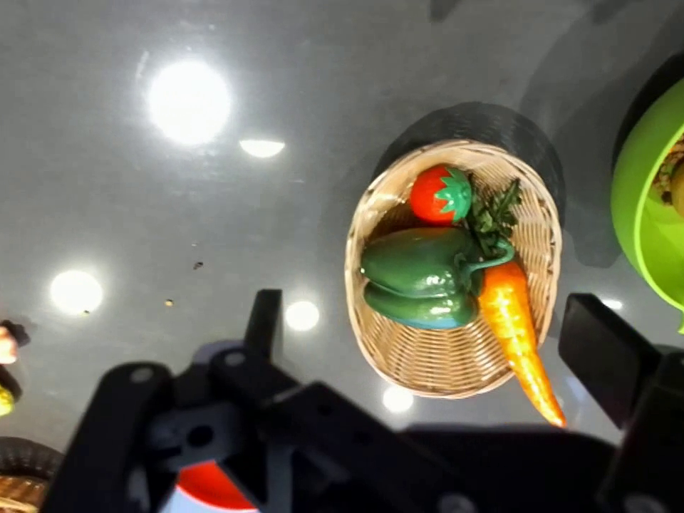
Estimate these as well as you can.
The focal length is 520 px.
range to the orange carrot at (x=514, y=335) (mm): 409
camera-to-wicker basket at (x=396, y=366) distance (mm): 448
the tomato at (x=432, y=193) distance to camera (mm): 374
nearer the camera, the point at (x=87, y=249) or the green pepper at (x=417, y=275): green pepper at (x=417, y=275)
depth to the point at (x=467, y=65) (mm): 379
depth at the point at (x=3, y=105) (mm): 379
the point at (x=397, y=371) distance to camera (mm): 446
